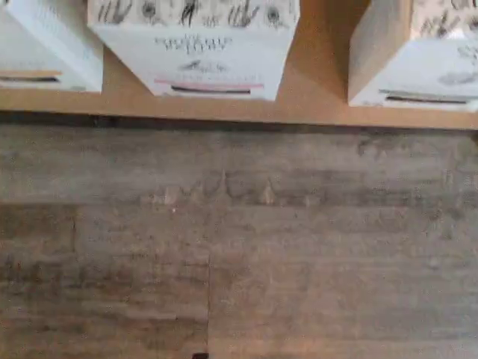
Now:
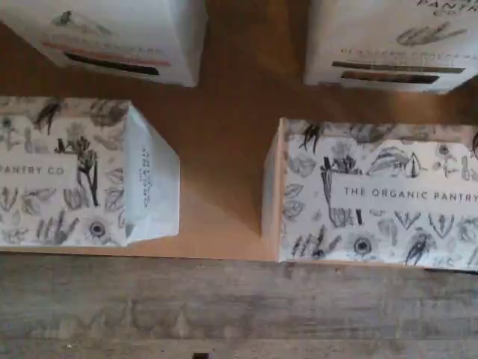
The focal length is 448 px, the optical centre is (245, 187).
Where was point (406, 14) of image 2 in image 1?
out of view
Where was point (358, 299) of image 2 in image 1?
[423, 173]
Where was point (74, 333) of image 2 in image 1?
[177, 200]
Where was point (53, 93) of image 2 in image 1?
out of view
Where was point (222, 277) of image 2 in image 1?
[303, 154]
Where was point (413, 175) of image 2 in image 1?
out of view
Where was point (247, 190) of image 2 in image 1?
[334, 63]
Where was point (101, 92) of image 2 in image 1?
out of view
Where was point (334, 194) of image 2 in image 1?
out of view
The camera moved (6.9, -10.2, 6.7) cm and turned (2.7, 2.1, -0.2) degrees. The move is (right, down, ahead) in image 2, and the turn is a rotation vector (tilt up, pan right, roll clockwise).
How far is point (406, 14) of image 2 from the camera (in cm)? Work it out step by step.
Same point in image 1: out of view, so can't triangulate
Depth ≈ 25.5 cm
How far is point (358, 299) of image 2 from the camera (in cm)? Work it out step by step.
Same point in image 1: (423, 173)
Lens distortion: small
With the camera's turn undone = (423, 173) rotated by (-2.7, -2.1, 0.2) degrees = (404, 195)
Disparity in y = 195 - 299 = -104 px
Pixels from centre = 195 - 187 = 8 px
Depth = (focal length · move down - pixels from centre · move ahead) / disparity = (448 · (-10.2) - 8 · 6.7) / (-104) = (-4569.6 - 53.6) / (-104) = -4623.2 / (-104) = 44.5 cm
